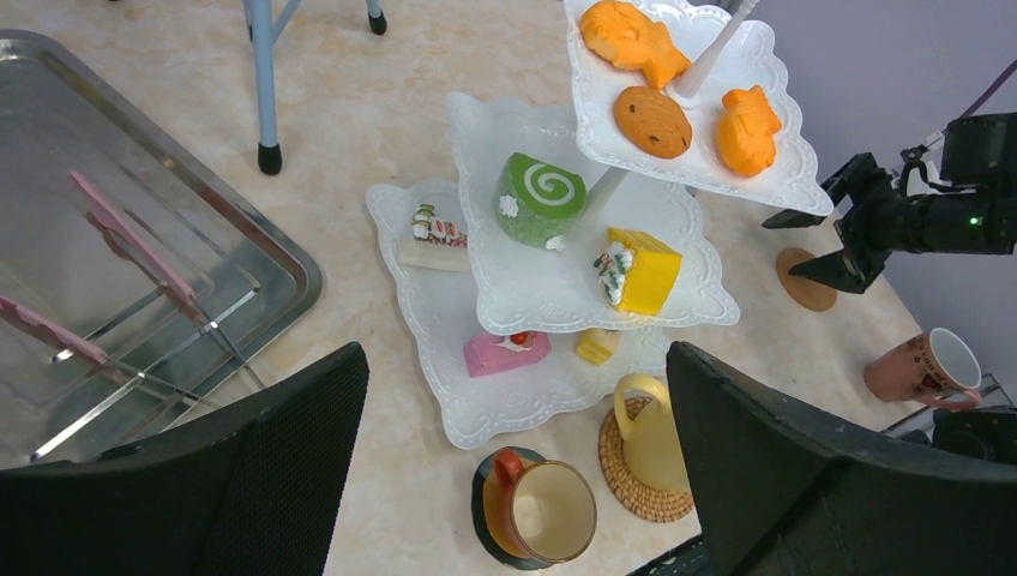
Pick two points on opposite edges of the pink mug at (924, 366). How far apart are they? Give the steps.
Actual size ≈ 7.6 cm
Opposite edges: (920, 401), (929, 332)
Size in the image = √((929 − 920)² + (401 − 332)²) = 70 px
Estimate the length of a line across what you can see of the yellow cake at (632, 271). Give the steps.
Actual size ≈ 5.0 cm
Opposite edges: (600, 258), (672, 287)
Size in the image = √((672 − 600)² + (287 − 258)²) = 78 px
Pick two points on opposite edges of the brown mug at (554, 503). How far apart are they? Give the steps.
Actual size ≈ 6.7 cm
Opposite edges: (499, 509), (594, 499)
Size in the image = √((594 − 499)² + (509 − 499)²) = 96 px
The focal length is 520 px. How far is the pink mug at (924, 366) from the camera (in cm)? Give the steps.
Depth = focal length × actual size ÷ size in the image = 520 × 7.6 ÷ 70 = 56.5 cm
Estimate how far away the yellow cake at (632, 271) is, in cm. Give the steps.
Depth = focal length × actual size ÷ size in the image = 520 × 5.0 ÷ 78 = 33.3 cm
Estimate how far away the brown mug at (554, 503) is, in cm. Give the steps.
Depth = focal length × actual size ÷ size in the image = 520 × 6.7 ÷ 96 = 36.3 cm
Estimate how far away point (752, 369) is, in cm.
55.5
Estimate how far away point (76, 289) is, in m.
0.361
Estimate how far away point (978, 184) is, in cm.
44.7
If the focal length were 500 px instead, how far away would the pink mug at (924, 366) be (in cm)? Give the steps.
Depth = focal length × actual size ÷ size in the image = 500 × 7.6 ÷ 70 = 54.3 cm
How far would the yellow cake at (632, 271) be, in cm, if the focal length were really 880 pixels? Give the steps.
Depth = focal length × actual size ÷ size in the image = 880 × 5.0 ÷ 78 = 56.4 cm
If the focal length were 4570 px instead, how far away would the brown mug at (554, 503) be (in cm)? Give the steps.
Depth = focal length × actual size ÷ size in the image = 4570 × 6.7 ÷ 96 = 318.9 cm
